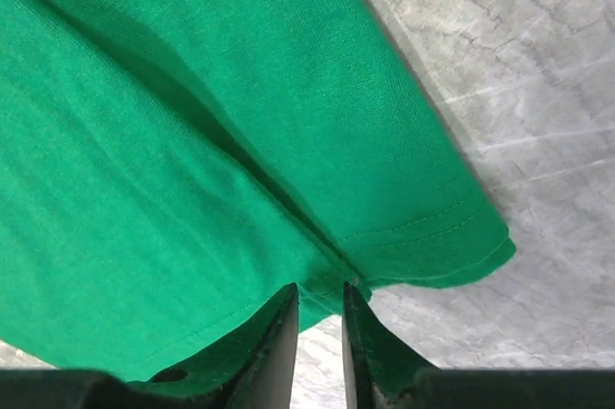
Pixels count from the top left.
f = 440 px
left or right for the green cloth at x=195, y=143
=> left
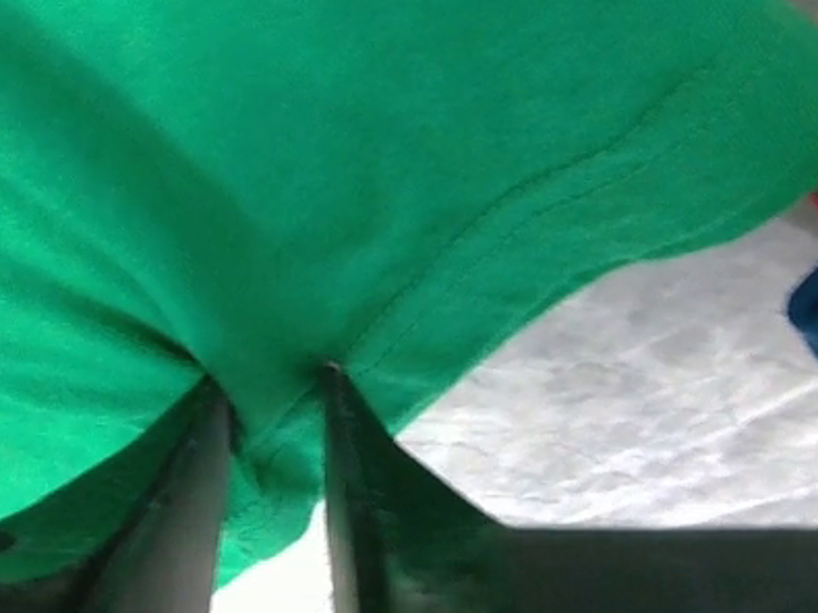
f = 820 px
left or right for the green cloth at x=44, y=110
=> left
